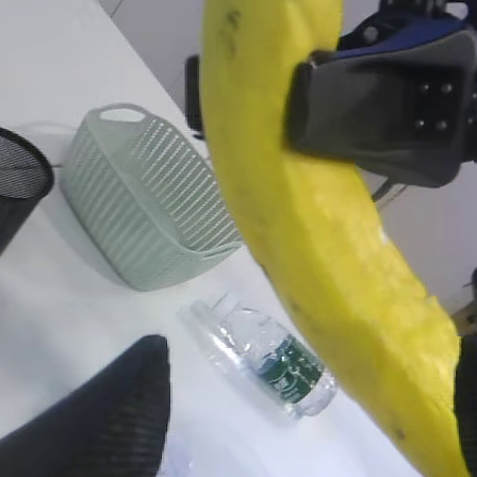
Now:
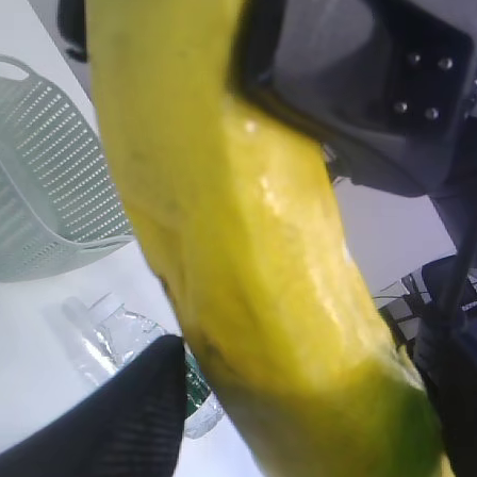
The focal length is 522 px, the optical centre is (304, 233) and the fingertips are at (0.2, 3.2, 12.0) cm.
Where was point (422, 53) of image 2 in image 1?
[429, 83]
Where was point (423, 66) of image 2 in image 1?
[430, 92]
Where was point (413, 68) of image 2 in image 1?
[424, 95]
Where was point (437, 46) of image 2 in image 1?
[435, 77]
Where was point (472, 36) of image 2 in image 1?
[462, 67]
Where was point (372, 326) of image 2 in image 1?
[405, 283]
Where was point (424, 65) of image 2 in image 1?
[431, 92]
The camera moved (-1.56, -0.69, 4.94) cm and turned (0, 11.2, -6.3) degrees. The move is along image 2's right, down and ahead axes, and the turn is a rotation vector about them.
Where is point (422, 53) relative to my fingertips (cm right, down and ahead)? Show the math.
Match in image 1: (429, 83)
Lens distortion: small
Corrected for the turn = (429, 83) rotated by (0, -11.2, 6.3) degrees = (340, 96)
Parallax in x = 340 - 422 = -82 px
Pixels from centre = 340 - 304 = 36 px
Depth = (focal length * move right - pixels from centre * move ahead) / parallax = (522 * (-1.56) - 36 * 4.94) / (-82) = (-814.32 - 177.84) / (-82) = -992.16 / (-82) = 12.1 cm
Right of the camera = (x - centre x) * depth / focal length = (422 - 304) * 12.1 / 522 = 2.7 cm
Down from the camera = (y - centre y) * depth / focal length = (53 - 233) * 12.1 / 522 = -4.2 cm
From the fingertips = (right, down, depth) - fingertips = (2.7, -4.2, 12.1) - (0.2, 3.2, 12.0) = (2.5, -7.4, 0.1) cm
Would the fingertips close on that exact spot? no
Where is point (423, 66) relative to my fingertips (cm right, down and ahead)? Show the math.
Match in image 1: (430, 92)
Lens distortion: small
Corrected for the turn = (430, 92) rotated by (0, -11.2, 6.3) degrees = (340, 105)
Parallax in x = 340 - 423 = -83 px
Pixels from centre = 340 - 304 = 36 px
Depth = (focal length * move right - pixels from centre * move ahead) / parallax = (522 * (-1.56) - 36 * 4.94) / (-83) = (-814.32 - 177.84) / (-83) = -992.16 / (-83) = 12.0 cm
Right of the camera = (x - centre x) * depth / focal length = (423 - 304) * 12.0 / 522 = 2.7 cm
Down from the camera = (y - centre y) * depth / focal length = (66 - 233) * 12.0 / 522 = -3.8 cm
From the fingertips = (right, down, depth) - fingertips = (2.7, -3.8, 12.0) - (0.2, 3.2, 12.0) = (2.5, -7.0, 0.0) cm
Would the fingertips close on that exact spot? no
